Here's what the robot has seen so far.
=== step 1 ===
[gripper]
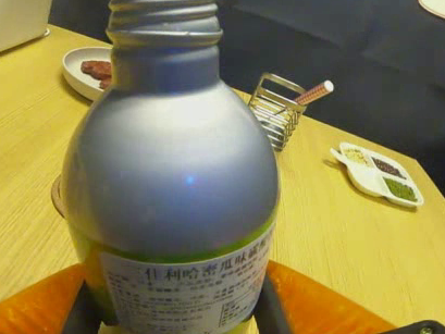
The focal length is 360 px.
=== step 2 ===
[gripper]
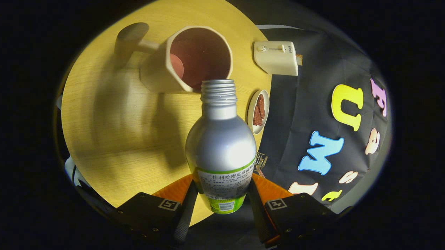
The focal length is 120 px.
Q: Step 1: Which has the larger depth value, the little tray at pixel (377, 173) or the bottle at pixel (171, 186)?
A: the little tray
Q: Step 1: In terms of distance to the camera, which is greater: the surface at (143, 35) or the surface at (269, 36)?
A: the surface at (269, 36)
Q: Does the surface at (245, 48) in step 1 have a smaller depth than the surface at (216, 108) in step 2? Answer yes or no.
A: no
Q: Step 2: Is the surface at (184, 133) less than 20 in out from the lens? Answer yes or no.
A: yes
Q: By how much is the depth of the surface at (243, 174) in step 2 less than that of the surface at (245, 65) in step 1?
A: 25.8 in
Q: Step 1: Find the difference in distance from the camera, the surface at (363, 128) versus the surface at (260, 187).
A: ~26.8 in
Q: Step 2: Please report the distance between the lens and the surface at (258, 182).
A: ~4.2 in
